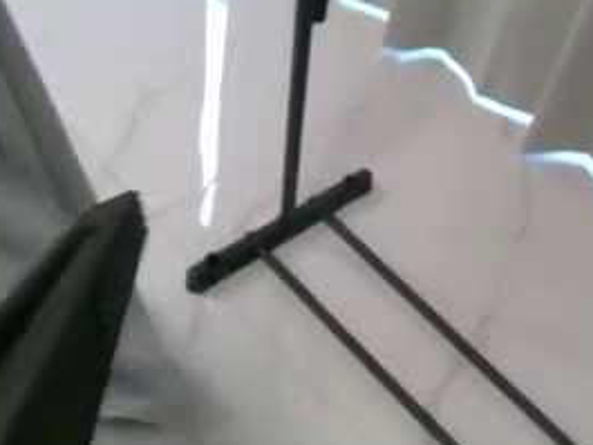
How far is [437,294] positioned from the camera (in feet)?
4.126

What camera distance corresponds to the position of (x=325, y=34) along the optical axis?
5.493 ft

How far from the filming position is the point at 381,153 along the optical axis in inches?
57.49

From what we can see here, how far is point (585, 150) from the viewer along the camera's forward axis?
1451 millimetres

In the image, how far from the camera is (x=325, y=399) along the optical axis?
1.120m

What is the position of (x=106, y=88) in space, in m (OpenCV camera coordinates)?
(-0.385, -0.274, 1.509)

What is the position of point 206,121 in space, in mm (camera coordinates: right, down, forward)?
(-179, -203, 1474)

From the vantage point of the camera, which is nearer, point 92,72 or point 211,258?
point 211,258

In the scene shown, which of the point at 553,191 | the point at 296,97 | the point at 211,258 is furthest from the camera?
the point at 553,191

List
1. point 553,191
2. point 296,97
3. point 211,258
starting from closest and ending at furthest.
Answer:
point 296,97, point 211,258, point 553,191

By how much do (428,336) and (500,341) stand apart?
125mm

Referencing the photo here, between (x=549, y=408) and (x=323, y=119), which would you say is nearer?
(x=549, y=408)

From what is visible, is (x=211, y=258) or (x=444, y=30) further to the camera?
(x=444, y=30)

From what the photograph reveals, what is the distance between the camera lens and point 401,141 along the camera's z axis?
1.482 m

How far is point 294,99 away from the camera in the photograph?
1054 mm

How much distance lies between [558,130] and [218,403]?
33.78 inches

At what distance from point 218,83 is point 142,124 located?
0.193 meters

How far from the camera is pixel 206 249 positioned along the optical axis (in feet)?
4.196

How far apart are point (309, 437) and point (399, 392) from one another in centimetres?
15.9

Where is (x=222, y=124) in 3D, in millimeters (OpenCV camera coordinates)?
(-148, -199, 1473)

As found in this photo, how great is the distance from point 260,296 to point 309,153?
352 mm

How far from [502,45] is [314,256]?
60.5 cm

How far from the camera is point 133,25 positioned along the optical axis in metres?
1.639
